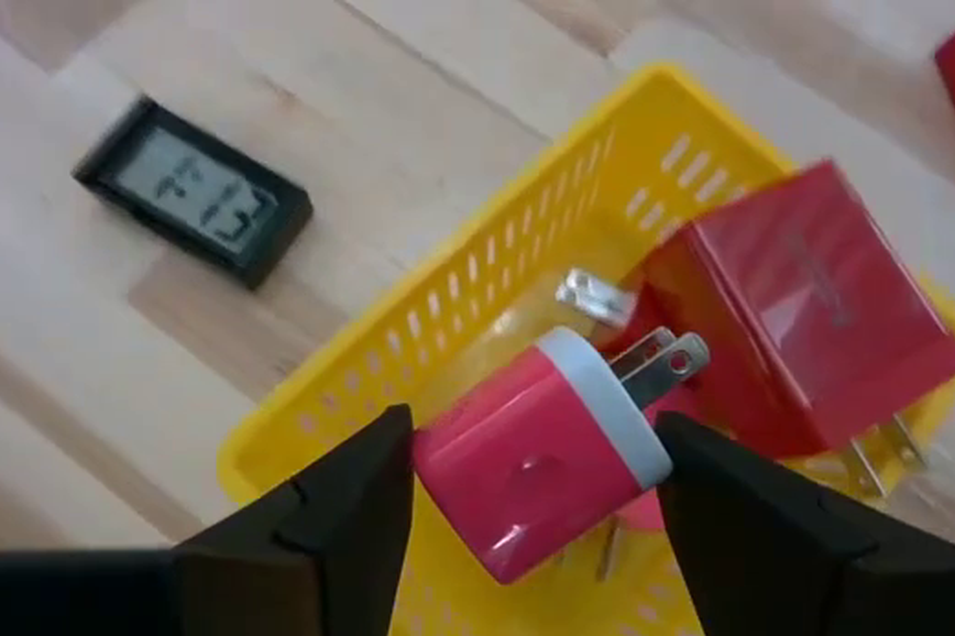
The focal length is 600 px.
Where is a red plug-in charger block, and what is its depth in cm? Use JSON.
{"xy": [801, 312], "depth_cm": 12.3}
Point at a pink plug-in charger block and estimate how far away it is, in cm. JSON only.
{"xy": [526, 460], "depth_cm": 9.3}
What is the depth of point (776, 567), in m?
0.068
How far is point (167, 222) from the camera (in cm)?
18.2
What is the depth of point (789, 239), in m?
0.128
